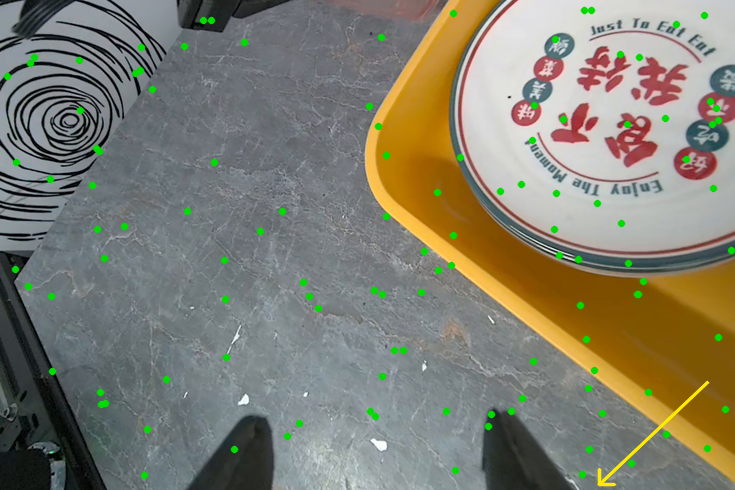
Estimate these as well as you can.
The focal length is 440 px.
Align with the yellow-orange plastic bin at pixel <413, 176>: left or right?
right
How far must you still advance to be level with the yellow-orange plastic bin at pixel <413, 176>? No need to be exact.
~207 mm
